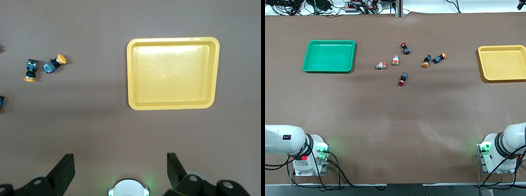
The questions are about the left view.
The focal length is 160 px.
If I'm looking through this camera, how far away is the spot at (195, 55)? About 59.1cm
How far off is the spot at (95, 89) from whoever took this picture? About 62.4cm
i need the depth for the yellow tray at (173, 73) About 60.8cm
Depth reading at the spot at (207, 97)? About 62.2cm
